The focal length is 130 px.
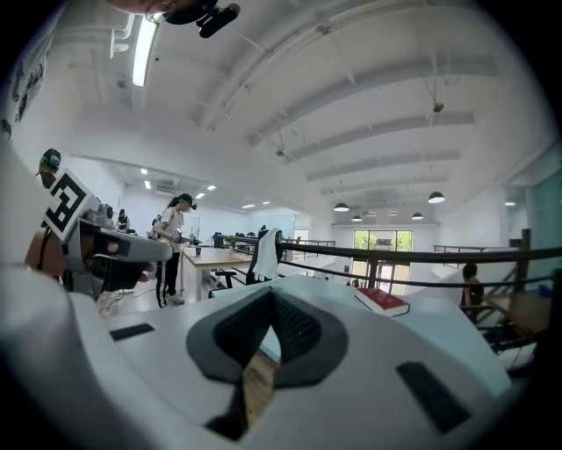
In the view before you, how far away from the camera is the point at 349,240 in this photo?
5870 millimetres

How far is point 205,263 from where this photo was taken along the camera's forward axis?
128.1 cm

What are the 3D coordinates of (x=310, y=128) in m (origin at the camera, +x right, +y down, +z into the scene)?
(0.859, -2.429, 2.903)

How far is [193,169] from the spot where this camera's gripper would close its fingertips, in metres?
3.207

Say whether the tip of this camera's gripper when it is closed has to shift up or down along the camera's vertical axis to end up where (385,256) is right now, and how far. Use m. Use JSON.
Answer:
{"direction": "down", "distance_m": 0.190}

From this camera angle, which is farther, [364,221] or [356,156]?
[364,221]

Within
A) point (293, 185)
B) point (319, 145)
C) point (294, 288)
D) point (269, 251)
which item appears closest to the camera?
point (294, 288)

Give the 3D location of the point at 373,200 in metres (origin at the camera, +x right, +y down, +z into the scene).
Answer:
(4.654, -1.128, 5.510)

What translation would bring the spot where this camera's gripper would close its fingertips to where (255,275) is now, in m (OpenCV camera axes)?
(-0.218, 0.484, 1.227)

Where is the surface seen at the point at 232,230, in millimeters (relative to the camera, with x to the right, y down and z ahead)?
(-2089, 301, 6087)

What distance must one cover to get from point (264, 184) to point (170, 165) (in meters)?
2.471

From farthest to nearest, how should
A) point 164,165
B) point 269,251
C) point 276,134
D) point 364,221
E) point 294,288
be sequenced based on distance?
point 364,221 > point 276,134 > point 164,165 > point 269,251 > point 294,288

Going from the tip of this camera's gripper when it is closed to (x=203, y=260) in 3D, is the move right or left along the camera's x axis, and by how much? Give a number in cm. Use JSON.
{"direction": "left", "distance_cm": 82.4}

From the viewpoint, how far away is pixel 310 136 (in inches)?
125.61

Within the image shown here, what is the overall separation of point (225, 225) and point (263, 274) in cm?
532.2

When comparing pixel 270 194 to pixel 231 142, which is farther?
pixel 270 194

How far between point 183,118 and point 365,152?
5040 mm

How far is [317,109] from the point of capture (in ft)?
6.731

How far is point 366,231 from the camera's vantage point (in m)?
5.575

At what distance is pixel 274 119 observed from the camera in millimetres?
2624

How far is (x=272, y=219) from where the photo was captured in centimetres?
586.6

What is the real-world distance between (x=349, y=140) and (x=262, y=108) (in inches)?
92.36

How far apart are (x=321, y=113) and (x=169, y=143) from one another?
11.044ft

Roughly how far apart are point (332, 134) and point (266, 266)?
145.22 inches

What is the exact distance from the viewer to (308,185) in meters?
5.465

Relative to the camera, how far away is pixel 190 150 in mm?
2392

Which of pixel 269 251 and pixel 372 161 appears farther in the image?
pixel 372 161
